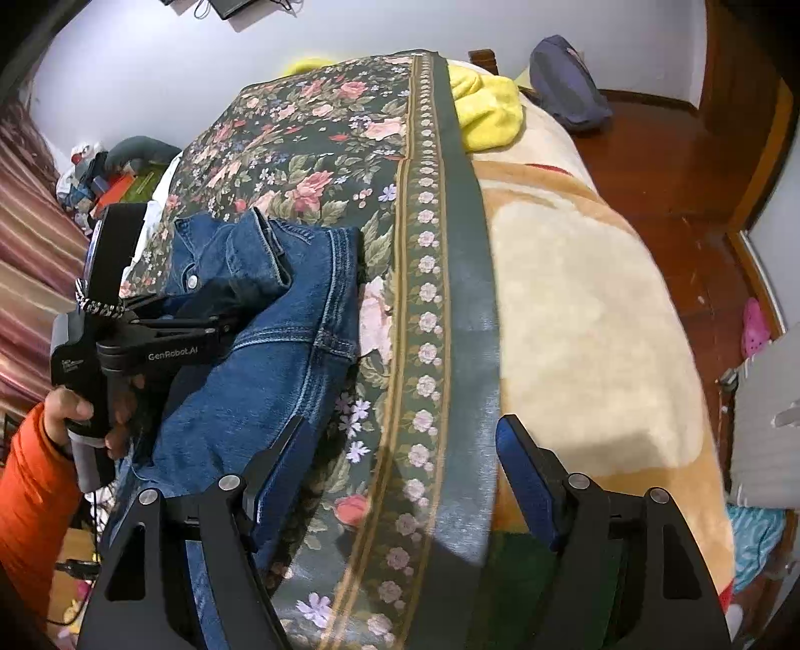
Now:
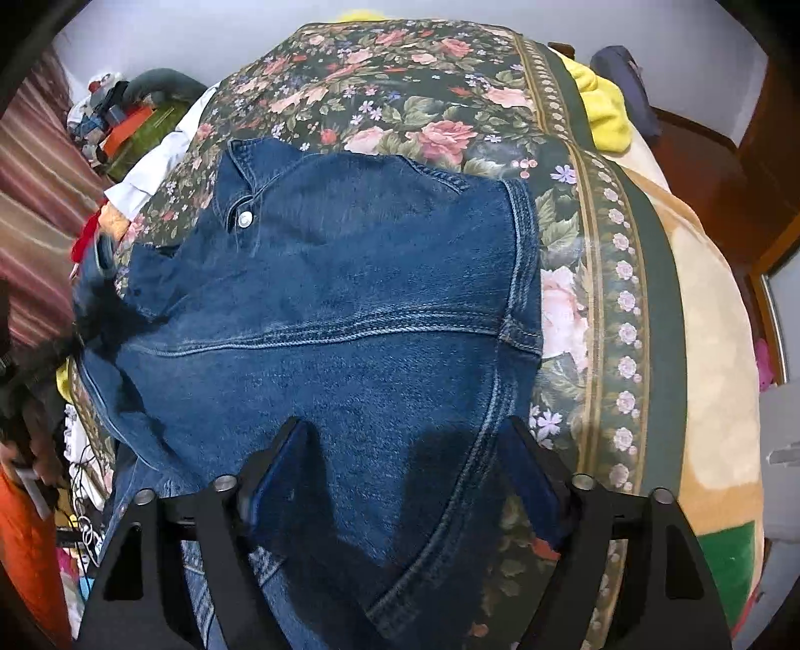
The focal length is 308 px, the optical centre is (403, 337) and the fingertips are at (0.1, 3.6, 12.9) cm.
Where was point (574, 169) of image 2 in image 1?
[396, 186]
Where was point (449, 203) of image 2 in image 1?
[298, 252]
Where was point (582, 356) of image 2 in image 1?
[387, 349]
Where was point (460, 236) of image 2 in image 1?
[294, 277]
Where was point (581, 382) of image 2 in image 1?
[386, 372]
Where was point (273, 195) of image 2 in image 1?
[204, 261]
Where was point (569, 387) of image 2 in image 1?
[376, 378]
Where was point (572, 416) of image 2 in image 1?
[377, 402]
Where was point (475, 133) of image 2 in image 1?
[330, 179]
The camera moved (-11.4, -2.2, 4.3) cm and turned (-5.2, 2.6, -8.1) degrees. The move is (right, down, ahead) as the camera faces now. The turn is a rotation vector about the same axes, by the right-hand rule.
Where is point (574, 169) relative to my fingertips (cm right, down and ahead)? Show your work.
In image 1: (396, 186)
Lens distortion: too large to triangulate
Depth by eye ≈ 16.5 cm
Right of the camera ≈ 11.8 cm
Down from the camera ≈ -11.5 cm
From the fingertips = (right, down, depth) − fingertips = (11.8, -11.5, 16.5) − (0.1, 3.6, 12.9) = (11.7, -15.1, 3.6) cm
Is that point where the fingertips would close? no
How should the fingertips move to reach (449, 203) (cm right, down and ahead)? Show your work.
In image 1: (298, 252)
Lens distortion: too large to triangulate
Depth by eye ≈ 16.6 cm
Right of the camera ≈ 2.7 cm
Down from the camera ≈ -7.8 cm
From the fingertips = (right, down, depth) − fingertips = (2.7, -7.8, 16.6) − (0.1, 3.6, 12.9) = (2.6, -11.4, 3.7) cm
Is that point where the fingertips would close? no
